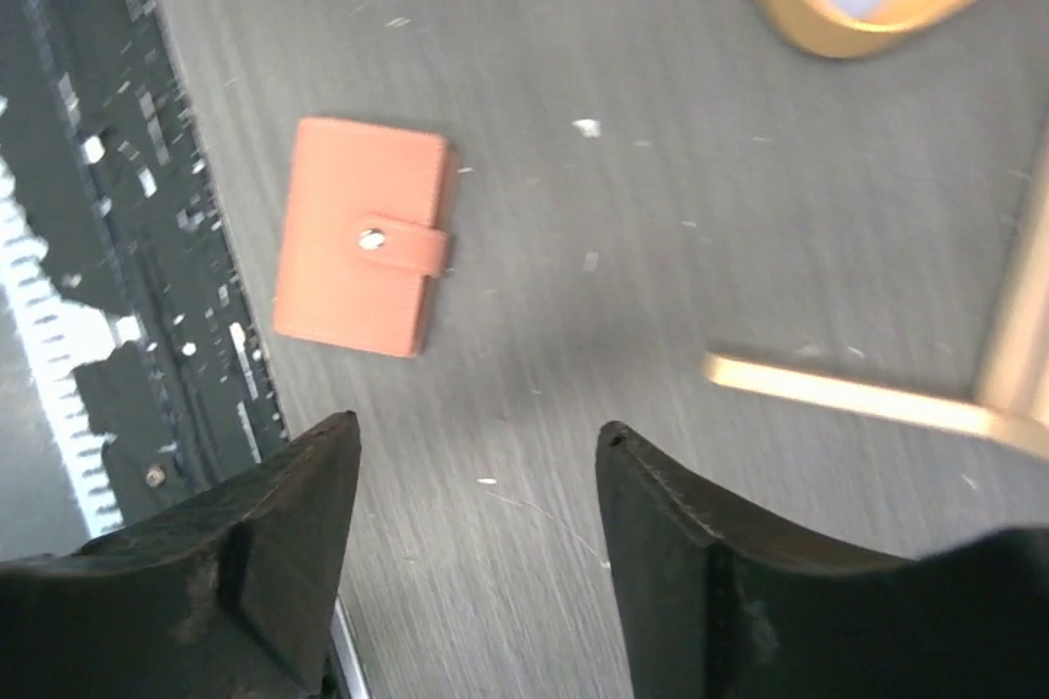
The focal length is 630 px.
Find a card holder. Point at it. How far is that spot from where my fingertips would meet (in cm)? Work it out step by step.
Where the fingertips would meet: pixel (475, 434), depth ≈ 14.9 cm
Card holder: pixel (373, 174), depth ≈ 29.2 cm
Ahead = object depth - fingertip depth = 29.2 - 14.9 = 14.3 cm
Right of the fingertips ≈ -5.0 cm
Down from the fingertips ≈ -10.3 cm
Distance = sqrt(ahead^2 + right^2 + down^2) = sqrt(14.3^2 + (-5.0)^2 + (-10.3)^2) = 18.3 cm
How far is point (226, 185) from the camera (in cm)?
32.3
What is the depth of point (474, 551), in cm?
33.5
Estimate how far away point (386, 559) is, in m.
0.340
